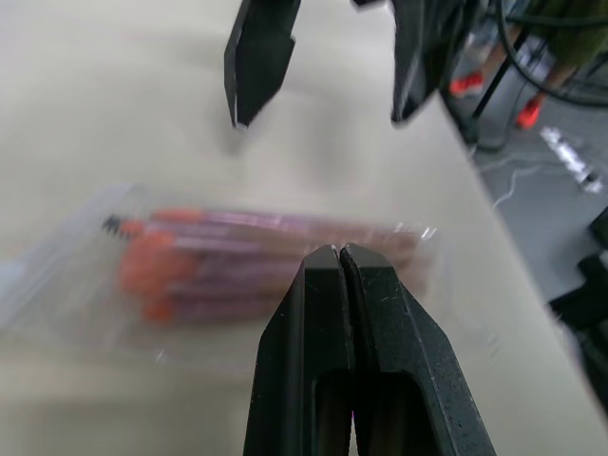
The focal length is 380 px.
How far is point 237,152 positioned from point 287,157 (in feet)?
0.084

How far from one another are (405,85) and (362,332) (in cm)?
7.3

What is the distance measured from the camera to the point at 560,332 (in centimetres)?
15.1

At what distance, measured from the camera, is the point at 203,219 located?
0.146 m

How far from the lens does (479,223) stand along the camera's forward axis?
0.190 metres

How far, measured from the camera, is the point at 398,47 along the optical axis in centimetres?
10.9

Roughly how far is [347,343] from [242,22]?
0.142m

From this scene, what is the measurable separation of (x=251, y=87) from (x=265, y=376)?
0.127m

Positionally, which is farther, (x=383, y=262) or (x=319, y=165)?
(x=319, y=165)

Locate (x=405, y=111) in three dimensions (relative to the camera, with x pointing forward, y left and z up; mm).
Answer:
(107, -29, 32)

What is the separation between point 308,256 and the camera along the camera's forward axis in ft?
0.282

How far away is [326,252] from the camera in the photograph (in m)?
0.091

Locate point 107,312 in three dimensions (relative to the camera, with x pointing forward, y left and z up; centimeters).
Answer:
(12.0, 6.3, -2.8)

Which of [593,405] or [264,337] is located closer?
[264,337]

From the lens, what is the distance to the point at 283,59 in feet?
0.548

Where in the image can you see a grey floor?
[560, 229]

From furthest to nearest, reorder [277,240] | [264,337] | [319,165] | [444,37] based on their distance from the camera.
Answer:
1. [319,165]
2. [277,240]
3. [444,37]
4. [264,337]

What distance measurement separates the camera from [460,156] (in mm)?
236
